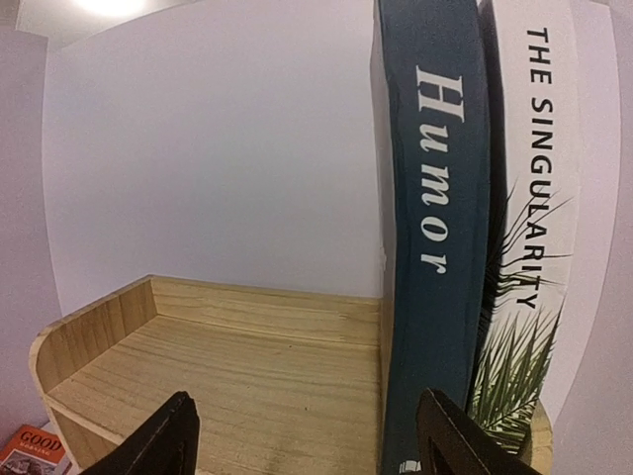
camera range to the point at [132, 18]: 557 mm
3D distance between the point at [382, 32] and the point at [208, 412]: 273 mm
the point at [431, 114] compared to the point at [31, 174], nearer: The point at [431, 114]
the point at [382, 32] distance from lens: 109 mm
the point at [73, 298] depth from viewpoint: 688 mm
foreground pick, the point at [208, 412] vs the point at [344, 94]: The point at [208, 412]
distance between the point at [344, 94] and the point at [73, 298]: 757 mm
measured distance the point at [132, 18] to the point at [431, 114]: 749 mm
